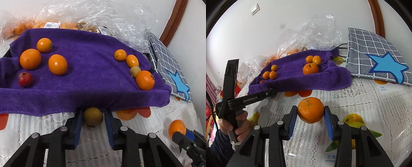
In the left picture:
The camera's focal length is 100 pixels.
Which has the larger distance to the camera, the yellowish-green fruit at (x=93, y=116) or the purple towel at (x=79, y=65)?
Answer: the purple towel
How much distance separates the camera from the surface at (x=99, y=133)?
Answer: 115 mm
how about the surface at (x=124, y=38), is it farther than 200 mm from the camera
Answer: yes
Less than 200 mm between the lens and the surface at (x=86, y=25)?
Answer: no
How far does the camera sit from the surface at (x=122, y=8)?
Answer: 243 mm
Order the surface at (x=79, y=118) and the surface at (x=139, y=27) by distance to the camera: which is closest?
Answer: the surface at (x=79, y=118)
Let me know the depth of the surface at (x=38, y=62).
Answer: 135 mm
